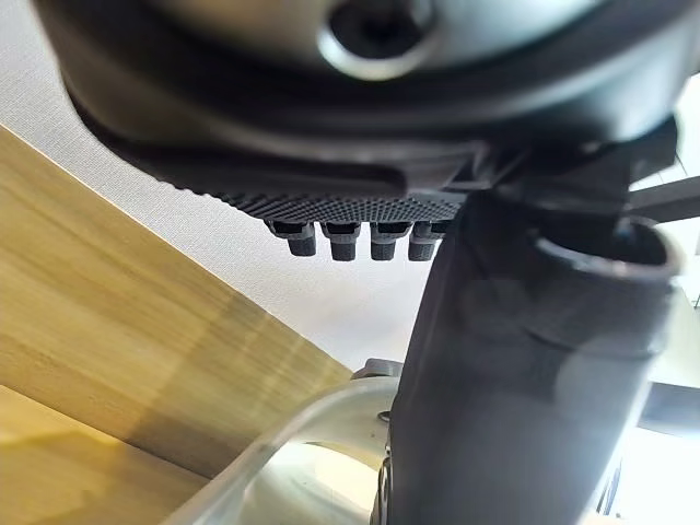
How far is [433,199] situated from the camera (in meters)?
0.060

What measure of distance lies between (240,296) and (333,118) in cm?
10.0

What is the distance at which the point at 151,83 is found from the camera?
0.038 meters

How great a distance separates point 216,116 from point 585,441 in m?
0.068

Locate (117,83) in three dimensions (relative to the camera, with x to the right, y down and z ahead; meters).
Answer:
(-0.029, -0.023, 0.038)

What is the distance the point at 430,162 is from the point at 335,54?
0.021m

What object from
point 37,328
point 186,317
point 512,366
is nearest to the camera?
point 512,366

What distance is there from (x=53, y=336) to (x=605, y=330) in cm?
12.5

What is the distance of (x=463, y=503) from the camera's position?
0.056 meters

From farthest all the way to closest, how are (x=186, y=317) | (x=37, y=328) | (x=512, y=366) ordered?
1. (x=186, y=317)
2. (x=37, y=328)
3. (x=512, y=366)

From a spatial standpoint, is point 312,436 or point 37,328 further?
point 312,436

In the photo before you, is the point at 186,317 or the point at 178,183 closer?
the point at 178,183

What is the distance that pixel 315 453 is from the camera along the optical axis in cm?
13.5

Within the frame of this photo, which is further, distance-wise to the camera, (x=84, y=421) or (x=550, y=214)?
(x=84, y=421)

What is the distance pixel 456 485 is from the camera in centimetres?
5.4

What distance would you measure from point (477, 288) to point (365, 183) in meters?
0.025

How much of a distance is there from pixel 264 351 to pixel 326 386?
0.035 meters

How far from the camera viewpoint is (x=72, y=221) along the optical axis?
0.102 metres

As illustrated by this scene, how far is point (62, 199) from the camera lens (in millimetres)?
103

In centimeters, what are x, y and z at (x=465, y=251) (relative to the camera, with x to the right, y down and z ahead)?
(1.7, -0.4, 5.3)

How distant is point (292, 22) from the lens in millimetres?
36

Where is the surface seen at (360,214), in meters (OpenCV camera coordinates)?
(0.000, -0.015, 0.076)

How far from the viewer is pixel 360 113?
4.3cm
